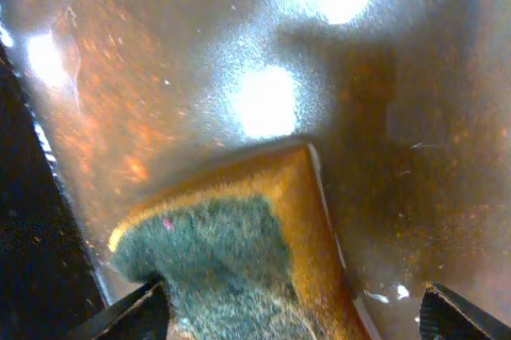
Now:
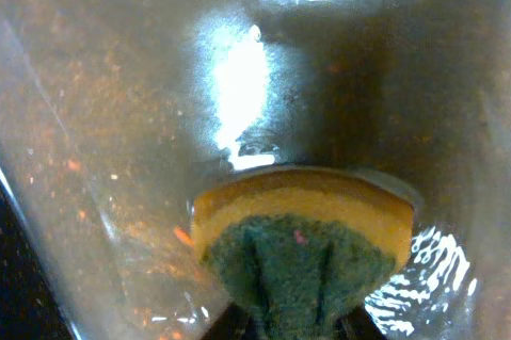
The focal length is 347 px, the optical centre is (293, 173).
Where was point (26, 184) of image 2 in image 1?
[84, 190]
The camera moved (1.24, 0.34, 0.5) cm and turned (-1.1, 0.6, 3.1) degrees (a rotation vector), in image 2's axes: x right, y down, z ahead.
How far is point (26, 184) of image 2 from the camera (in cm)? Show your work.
Match in image 1: (84, 190)
Lens distortion: small
With the camera's turn undone = (84, 190) rotated by (1.1, -0.6, -3.1) degrees = (80, 195)
Parallax in x = 80 - 26 = 54 px
Pixels from centre = 80 - 293 = -213 px
Depth = (focal length × move right - pixels from centre × move ahead) / parallax = (347 × 1.24 - (-213) × 0.5) / 54 = (430.28 - (-106.5)) / 54 = 536.78 / 54 = 9.9 cm
